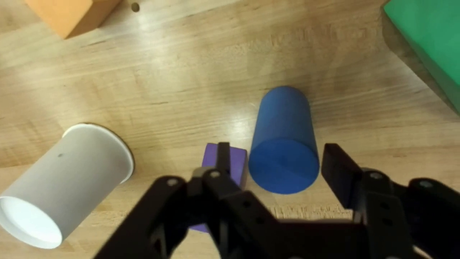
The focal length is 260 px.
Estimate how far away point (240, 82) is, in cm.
20.8
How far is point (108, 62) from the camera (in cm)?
22.2
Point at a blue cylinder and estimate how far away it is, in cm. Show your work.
Pixel: (283, 157)
Opposite edges: (252, 140), (314, 140)
Apparent span = 314 − 252 = 62 px
Physical span ≈ 3.3 cm
Distance = focal length × physical span / apparent span = 260 × 3.3 / 62 = 13.8 cm
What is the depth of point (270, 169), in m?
0.14
